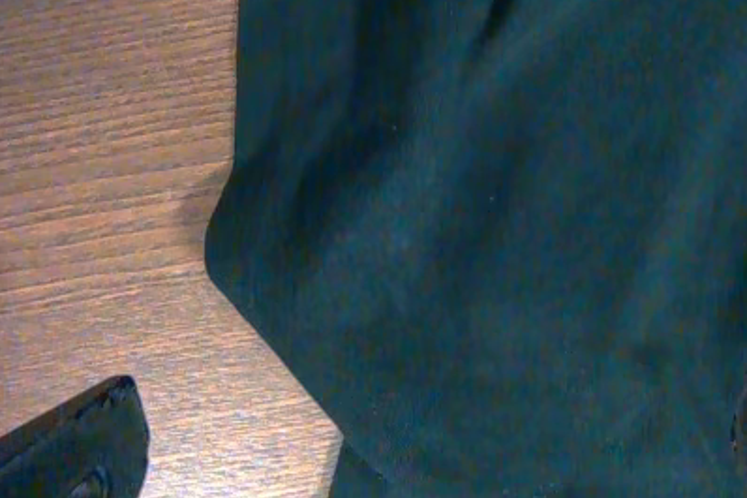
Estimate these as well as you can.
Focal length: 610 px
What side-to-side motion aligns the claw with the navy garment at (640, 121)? 63 mm to the right
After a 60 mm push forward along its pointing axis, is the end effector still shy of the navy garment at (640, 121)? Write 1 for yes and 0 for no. 1
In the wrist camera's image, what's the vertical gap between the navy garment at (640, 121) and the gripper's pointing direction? 6 mm up
